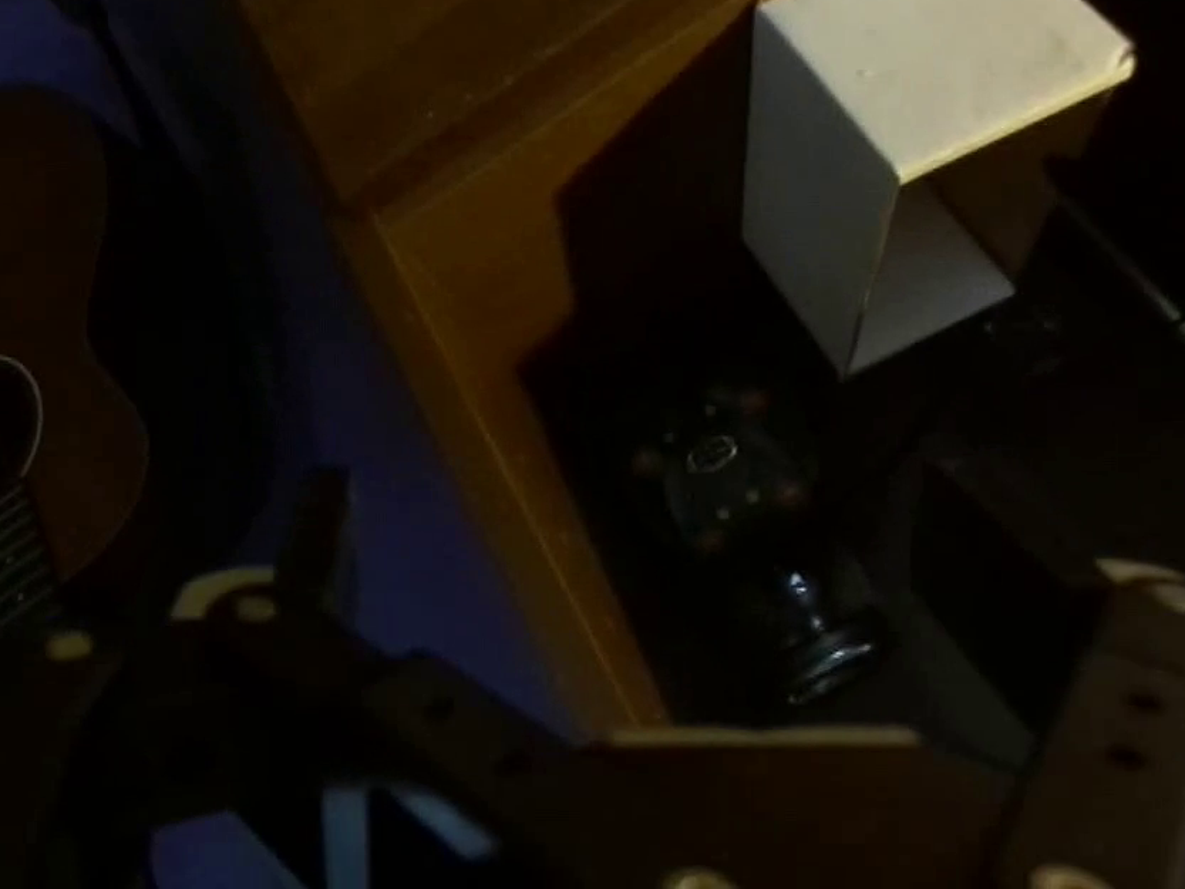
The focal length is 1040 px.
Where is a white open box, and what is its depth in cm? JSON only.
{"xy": [938, 51], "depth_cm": 32.9}
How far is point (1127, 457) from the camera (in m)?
0.542
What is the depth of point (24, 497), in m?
0.721
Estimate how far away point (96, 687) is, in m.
0.101
